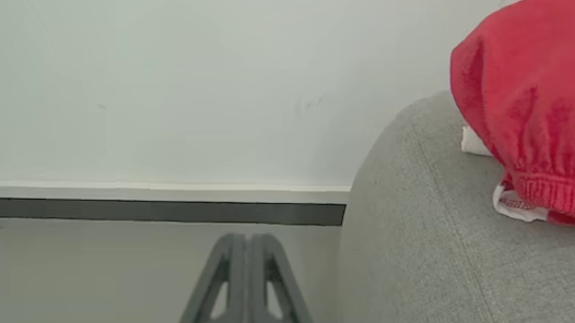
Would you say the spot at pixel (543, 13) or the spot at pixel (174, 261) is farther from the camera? the spot at pixel (174, 261)
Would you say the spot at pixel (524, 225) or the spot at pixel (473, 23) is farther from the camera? the spot at pixel (473, 23)
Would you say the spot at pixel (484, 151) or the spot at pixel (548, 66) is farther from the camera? the spot at pixel (484, 151)
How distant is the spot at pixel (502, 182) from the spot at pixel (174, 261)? approximately 54.6 cm
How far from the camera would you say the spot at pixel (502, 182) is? approximately 32.1 cm
